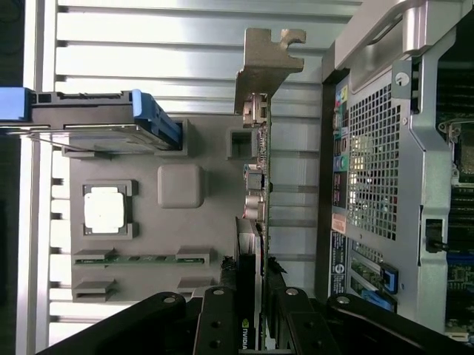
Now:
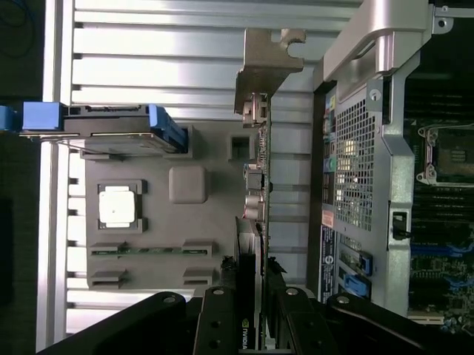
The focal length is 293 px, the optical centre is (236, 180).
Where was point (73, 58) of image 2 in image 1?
[57, 45]
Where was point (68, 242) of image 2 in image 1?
[51, 248]
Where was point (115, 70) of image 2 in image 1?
[103, 59]
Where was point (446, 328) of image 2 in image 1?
[470, 345]
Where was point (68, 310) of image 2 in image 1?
[51, 324]
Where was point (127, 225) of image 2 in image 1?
[116, 231]
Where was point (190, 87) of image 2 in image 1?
[187, 78]
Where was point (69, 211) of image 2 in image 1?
[52, 214]
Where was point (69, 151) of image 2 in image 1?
[53, 148]
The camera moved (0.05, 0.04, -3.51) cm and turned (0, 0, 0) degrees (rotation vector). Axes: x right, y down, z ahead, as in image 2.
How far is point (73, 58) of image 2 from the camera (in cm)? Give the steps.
Same point in image 1: (57, 45)
Lens distortion: small
Corrected for the turn = (57, 45) rotated by (0, 0, 0) degrees = (57, 45)
Parallax in x = 57 - 73 = -16 px
Pixels from centre = 57 - 236 = -179 px
Depth = (focal length * move right - pixels from centre * move ahead) / parallax = (293 * 0.05 - (-179) * (-3.51)) / (-16) = (14.65 - 628.29) / (-16) = -613.64 / (-16) = 38.4 cm
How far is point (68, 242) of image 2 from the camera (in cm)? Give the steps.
Same point in image 1: (51, 248)
Lens distortion: small
Corrected for the turn = (51, 248) rotated by (0, 0, 0) degrees = (51, 248)
Parallax in x = 51 - 68 = -17 px
Pixels from centre = 51 - 236 = -185 px
Depth = (focal length * move right - pixels from centre * move ahead) / parallax = (293 * 0.05 - (-185) * (-3.51)) / (-17) = (14.65 - 649.35) / (-17) = -634.7 / (-17) = 37.3 cm
